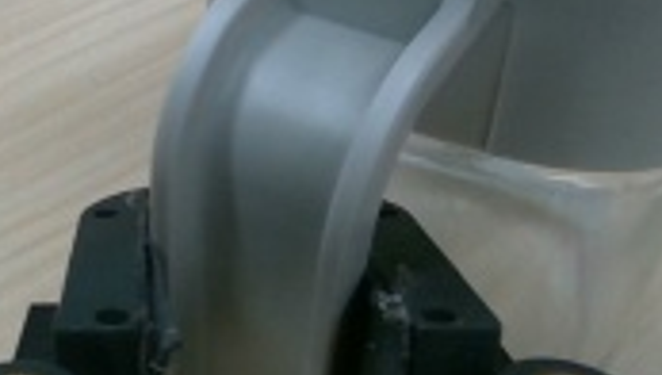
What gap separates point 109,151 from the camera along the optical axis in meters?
0.202

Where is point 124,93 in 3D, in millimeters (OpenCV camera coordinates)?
(-56, -25, 219)

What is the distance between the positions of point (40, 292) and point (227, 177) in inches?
4.12

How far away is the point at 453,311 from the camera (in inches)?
3.12

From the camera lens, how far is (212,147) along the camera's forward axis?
0.078m

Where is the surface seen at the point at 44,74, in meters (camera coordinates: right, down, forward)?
(-0.080, -0.032, 0.223)

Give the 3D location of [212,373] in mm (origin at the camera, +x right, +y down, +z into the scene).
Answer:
(-13, 20, 89)

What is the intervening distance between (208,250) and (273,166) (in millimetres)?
12

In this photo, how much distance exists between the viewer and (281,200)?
78 millimetres

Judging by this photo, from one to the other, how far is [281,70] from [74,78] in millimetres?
161

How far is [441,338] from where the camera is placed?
0.076 metres

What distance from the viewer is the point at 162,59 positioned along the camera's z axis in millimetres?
232

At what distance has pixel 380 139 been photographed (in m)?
0.072

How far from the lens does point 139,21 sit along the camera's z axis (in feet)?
0.808

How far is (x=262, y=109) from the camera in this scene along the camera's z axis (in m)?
0.077
